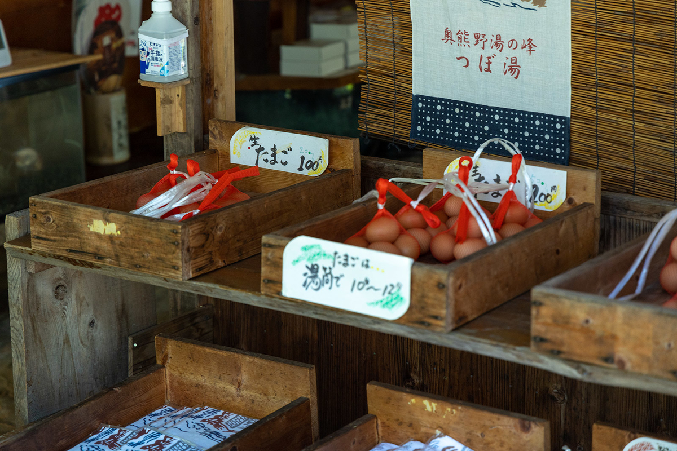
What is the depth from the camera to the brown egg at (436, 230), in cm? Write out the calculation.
Opposite edges: (428, 232), (445, 223)
Real span parallel to the image plane ≈ 2.5 cm
Span in the image = √((445 − 428)² + (232 − 223)²) = 19 px
Focal length ≈ 1550 px
Distance = focal length × real span ÷ span in the image = 1550 × 2.5 ÷ 19 = 203.9 cm
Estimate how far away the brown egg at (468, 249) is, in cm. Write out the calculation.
Opposite edges: (453, 255), (484, 240)
Real span parallel to the image plane ≈ 4.5 cm
Span in the image = √((484 − 453)² + (255 − 240)²) = 34 px
Distance = focal length × real span ÷ span in the image = 1550 × 4.5 ÷ 34 = 205.1 cm
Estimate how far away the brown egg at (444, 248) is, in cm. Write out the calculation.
Opposite edges: (442, 231), (442, 262)
Real span parallel to the image plane ≈ 4.2 cm
Span in the image = 262 − 231 = 31 px
Distance = focal length × real span ÷ span in the image = 1550 × 4.2 ÷ 31 = 210.0 cm
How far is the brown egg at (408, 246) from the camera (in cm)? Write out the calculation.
Opposite edges: (397, 238), (419, 255)
Real span parallel to the image plane ≈ 3.7 cm
Span in the image = √((419 − 397)² + (255 − 238)²) = 28 px
Distance = focal length × real span ÷ span in the image = 1550 × 3.7 ÷ 28 = 204.8 cm
